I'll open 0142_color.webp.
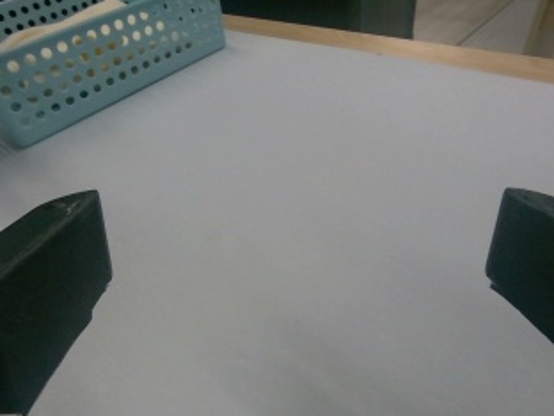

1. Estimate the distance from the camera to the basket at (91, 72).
Depth: 373 mm.
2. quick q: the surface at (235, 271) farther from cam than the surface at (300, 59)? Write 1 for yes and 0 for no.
0
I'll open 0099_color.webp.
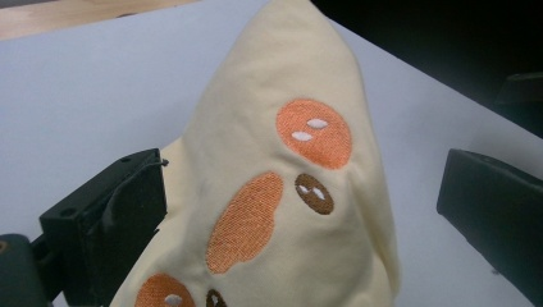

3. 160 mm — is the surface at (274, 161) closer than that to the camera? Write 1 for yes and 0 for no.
1
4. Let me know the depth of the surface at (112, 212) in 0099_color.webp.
Roughly 67 mm.
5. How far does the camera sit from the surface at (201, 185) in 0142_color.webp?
Somewhere near 285 mm.
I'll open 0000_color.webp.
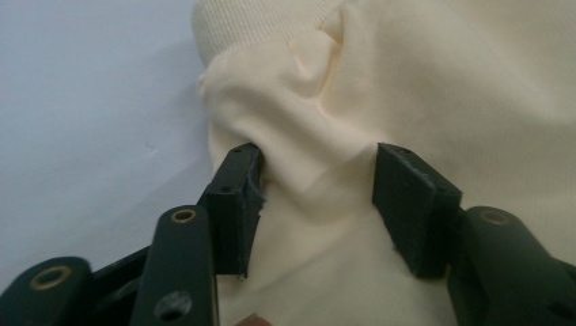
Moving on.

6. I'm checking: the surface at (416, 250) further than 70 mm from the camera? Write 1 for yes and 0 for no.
1
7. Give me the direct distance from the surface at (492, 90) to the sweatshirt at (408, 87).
Around 29 mm, point to point.
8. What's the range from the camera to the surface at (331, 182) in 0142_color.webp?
Maybe 271 mm.
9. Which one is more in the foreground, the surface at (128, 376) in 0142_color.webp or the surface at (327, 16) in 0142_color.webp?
The surface at (128, 376) in 0142_color.webp sits closer.
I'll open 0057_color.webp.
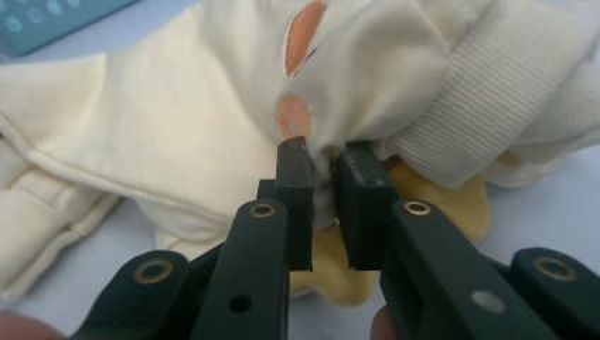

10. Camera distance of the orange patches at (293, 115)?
101 mm or so.
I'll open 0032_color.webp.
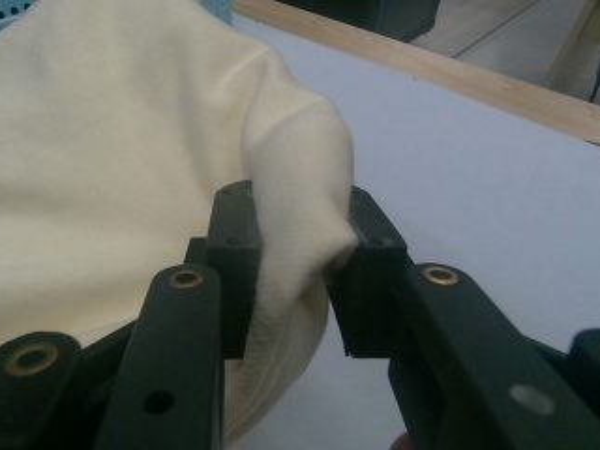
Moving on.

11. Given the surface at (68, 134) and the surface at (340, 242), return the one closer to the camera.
It's the surface at (340, 242).
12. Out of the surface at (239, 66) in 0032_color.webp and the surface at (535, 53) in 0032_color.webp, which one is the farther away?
My answer is the surface at (535, 53) in 0032_color.webp.
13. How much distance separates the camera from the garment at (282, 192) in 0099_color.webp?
96 mm, roughly.
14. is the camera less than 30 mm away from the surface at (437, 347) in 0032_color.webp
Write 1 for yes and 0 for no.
0
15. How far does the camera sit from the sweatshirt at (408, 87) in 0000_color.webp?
117 mm or so.
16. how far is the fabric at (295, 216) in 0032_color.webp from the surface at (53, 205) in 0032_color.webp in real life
roughly 106 mm
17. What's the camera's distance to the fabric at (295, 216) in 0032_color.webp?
84 mm.
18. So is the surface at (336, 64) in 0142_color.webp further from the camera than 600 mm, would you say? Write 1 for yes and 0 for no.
0
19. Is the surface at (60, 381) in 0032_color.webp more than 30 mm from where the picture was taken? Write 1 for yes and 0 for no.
1
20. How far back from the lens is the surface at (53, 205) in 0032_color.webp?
Roughly 141 mm.
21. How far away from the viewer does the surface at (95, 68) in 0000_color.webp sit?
Maybe 146 mm.
